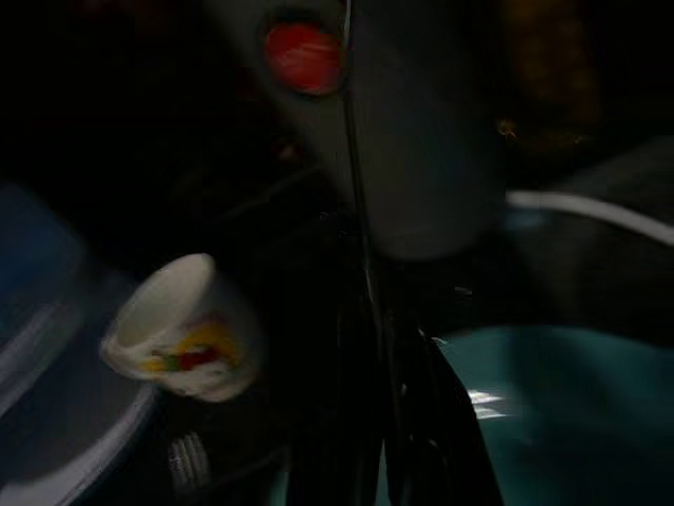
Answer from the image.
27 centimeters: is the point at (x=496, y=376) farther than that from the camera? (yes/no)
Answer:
No
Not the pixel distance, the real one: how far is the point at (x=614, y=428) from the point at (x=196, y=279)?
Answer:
25.0 centimeters
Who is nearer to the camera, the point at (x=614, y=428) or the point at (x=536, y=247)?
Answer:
The point at (x=614, y=428)
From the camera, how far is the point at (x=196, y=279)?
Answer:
29.8 centimeters
